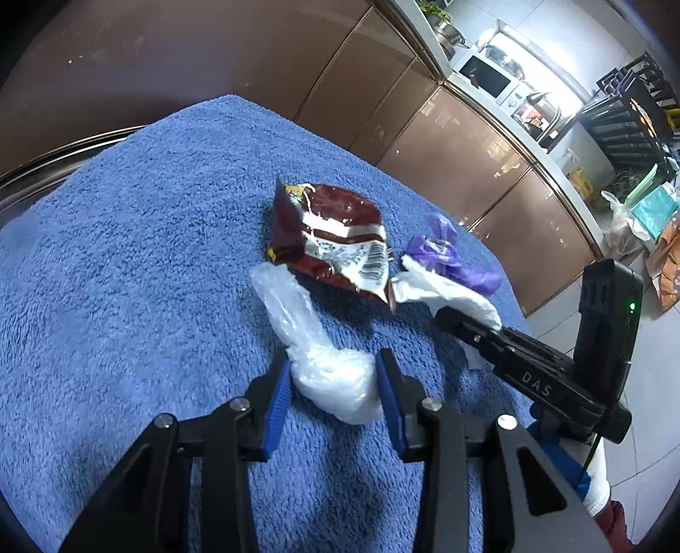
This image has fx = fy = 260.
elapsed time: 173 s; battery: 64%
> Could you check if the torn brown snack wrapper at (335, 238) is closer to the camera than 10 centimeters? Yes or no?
No.
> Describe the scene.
A gripper is holding a crumpled piece of clear plastic over a fuzzy blue cloth. A dark red-brown wrapper, a crumpled purple item and a white tissue-like piece are nearby, with another black device at the right. Glossy brown cabinets and a kitchen counter are in the background.
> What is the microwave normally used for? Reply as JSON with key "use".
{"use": "heating food"}
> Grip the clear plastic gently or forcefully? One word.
Gently
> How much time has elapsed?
173 seconds
